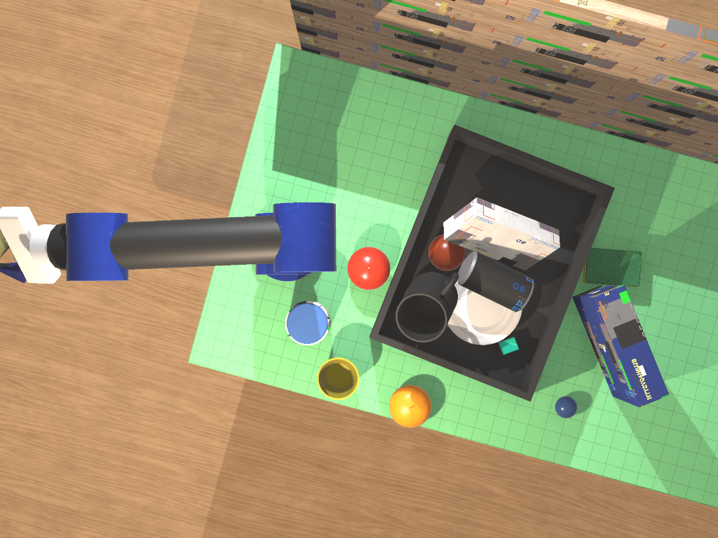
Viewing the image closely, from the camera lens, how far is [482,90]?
3.489 meters

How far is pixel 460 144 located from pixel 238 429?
3.858 ft

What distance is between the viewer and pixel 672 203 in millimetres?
2857

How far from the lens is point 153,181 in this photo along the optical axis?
3756mm

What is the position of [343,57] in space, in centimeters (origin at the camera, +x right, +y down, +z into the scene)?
(-3.4, -47.8, 356.4)

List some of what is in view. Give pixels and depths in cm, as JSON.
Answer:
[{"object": "mug", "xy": [427, 306], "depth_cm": 277.5}, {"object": "ball", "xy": [446, 254], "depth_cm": 278.8}]

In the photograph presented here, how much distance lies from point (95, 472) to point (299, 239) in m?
1.570

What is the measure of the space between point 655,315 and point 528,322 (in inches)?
9.08

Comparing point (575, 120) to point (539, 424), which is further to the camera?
point (575, 120)

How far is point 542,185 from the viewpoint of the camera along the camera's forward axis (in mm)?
2855

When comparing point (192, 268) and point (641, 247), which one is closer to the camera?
point (641, 247)

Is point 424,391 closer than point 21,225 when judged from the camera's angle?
No

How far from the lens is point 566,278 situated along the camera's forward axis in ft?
9.253

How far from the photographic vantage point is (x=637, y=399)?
2.580 m

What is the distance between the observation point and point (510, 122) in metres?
2.860

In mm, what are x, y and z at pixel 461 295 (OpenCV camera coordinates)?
(184, 47, 2823)

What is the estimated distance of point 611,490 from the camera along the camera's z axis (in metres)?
3.744

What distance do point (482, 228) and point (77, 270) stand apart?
71.5cm
